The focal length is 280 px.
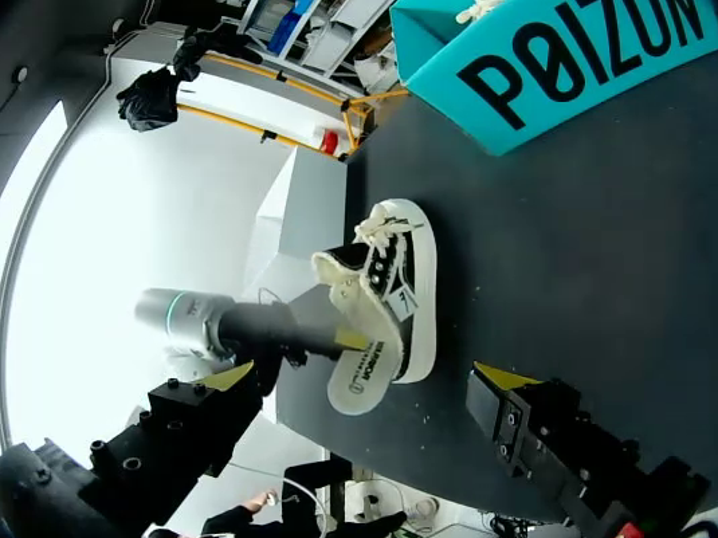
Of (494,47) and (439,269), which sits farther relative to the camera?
(439,269)

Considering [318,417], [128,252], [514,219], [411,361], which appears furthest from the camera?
[128,252]

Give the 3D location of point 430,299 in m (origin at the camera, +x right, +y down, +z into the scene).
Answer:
(0.081, 0.035, 0.316)

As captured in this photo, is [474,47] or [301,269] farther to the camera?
[301,269]

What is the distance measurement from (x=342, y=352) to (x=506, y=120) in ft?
1.055

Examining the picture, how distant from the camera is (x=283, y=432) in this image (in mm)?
1575

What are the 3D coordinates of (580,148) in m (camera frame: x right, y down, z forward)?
(0.225, -0.124, 0.204)

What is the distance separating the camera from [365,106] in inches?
85.77

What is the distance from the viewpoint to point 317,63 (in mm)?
1818

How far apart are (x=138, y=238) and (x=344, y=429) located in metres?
1.761

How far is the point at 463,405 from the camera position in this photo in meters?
0.269

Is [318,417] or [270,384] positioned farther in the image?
[318,417]

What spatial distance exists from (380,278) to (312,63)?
227.4cm

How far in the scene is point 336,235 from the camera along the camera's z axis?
1.990 feet

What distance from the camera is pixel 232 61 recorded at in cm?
153.1

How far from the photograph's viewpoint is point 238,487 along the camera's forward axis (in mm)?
1311

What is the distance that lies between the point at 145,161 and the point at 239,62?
998 mm

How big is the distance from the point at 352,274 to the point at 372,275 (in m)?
0.024

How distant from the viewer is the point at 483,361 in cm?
26.5

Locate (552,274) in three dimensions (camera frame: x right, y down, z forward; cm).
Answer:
(18.1, 0.5, 22.2)

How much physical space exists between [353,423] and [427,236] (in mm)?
328

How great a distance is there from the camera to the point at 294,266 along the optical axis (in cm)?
57.2

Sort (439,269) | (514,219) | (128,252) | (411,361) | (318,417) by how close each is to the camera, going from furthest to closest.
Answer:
(128,252), (318,417), (439,269), (411,361), (514,219)
